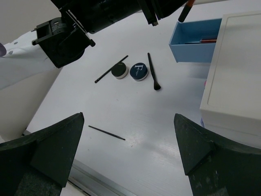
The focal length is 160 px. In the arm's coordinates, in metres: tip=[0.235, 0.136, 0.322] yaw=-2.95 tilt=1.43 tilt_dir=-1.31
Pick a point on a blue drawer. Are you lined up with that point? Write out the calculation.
Blue drawer: at (191, 50)
Going straight down, the gripper lands at: (188, 163)
Error right in the picture ≈ 0.068 m
Error up in the picture ≈ 0.226 m
Picture right, in the arm's axes = (cos(yaw), sin(yaw)) = (cos(-2.95), sin(-2.95)) = (-0.982, -0.190)
Picture up, in the arm's axes = (-sin(yaw), cos(yaw)) = (0.190, -0.982)
Move = error right × picture right + error up × picture up = 0.068 × (-0.982, -0.190) + 0.226 × (0.190, -0.982) = (-0.024, -0.235) m
Target = tip + move = (0.235, 0.136) + (-0.024, -0.235) = (0.211, -0.099) m
Length of the move = √((-0.024)² + (-0.235)²) = 0.236 m
Lined up (within 0.02 m)? 0.236 ≥ 0.02, so no
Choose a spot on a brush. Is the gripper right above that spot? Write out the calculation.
Brush: at (152, 69)
Going straight down, the gripper lands at: (188, 163)
Error right in the picture ≈ -0.069 m
Error up in the picture ≈ 0.308 m
Picture right, in the arm's axes = (cos(yaw), sin(yaw)) = (cos(-2.95), sin(-2.95)) = (-0.982, -0.190)
Picture up, in the arm's axes = (-sin(yaw), cos(yaw)) = (0.190, -0.982)
Move = error right × picture right + error up × picture up = -0.069 × (-0.982, -0.190) + 0.308 × (0.190, -0.982) = (0.126, -0.289) m
Target = tip + move = (0.235, 0.136) + (0.126, -0.289) = (0.361, -0.153) m
Length of the move = √(0.126² + (-0.289)²) = 0.315 m
Lined up (within 0.02 m)? 0.315 ≥ 0.02, so no
